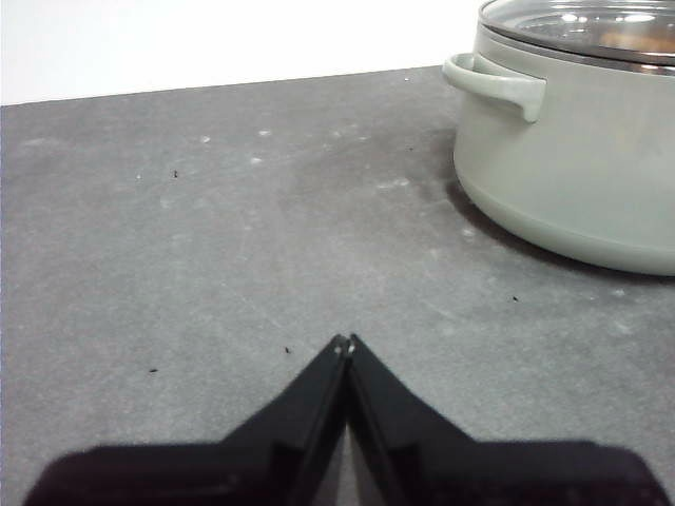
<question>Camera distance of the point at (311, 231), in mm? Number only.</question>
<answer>370</answer>
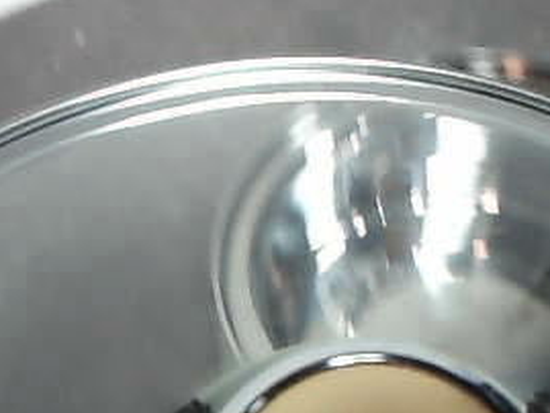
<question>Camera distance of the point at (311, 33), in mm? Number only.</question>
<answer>679</answer>
